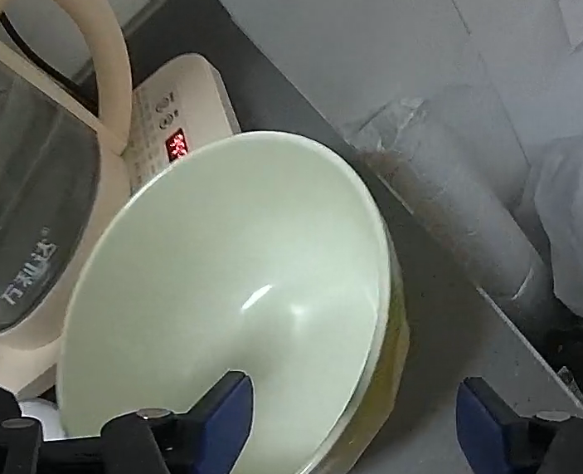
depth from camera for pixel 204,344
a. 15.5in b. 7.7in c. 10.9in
c
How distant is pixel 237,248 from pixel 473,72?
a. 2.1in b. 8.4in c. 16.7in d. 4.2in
c
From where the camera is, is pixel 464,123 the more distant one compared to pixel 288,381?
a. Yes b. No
a
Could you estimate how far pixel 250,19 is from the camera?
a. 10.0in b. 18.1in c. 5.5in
b
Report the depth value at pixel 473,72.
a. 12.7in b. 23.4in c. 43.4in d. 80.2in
b
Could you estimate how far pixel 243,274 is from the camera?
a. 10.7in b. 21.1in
a
